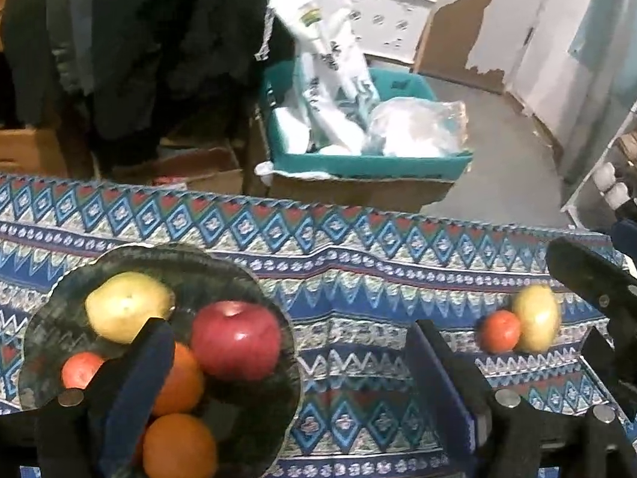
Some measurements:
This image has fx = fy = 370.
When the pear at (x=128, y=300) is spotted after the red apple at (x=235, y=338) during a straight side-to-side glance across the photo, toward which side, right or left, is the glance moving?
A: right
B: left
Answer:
B
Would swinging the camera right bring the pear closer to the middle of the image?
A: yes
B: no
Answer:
B
